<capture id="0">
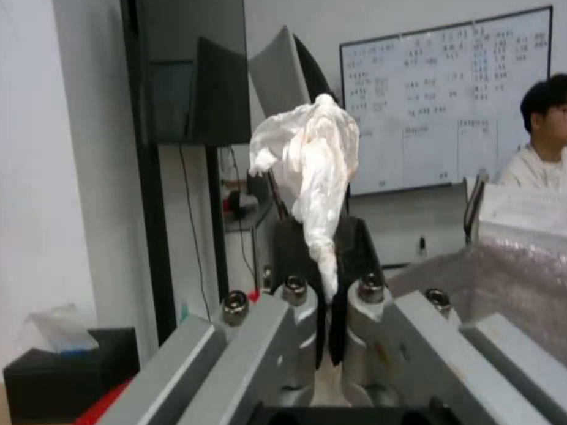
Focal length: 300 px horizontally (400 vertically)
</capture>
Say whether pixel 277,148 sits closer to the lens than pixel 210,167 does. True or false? true
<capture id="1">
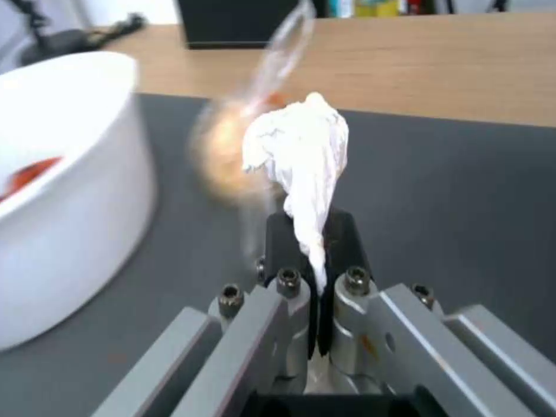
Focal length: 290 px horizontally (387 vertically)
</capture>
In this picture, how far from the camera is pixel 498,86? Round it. 1 ft, roughly.
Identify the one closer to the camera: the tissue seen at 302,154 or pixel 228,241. That's the tissue seen at 302,154.
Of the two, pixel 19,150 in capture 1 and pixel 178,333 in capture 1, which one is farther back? Pixel 19,150 in capture 1, I'd say.
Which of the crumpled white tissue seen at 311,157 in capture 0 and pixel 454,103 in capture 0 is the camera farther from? Farther: pixel 454,103 in capture 0
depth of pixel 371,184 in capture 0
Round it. 8 ft or so.
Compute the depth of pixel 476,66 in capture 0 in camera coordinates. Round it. Its depth is about 8 ft.
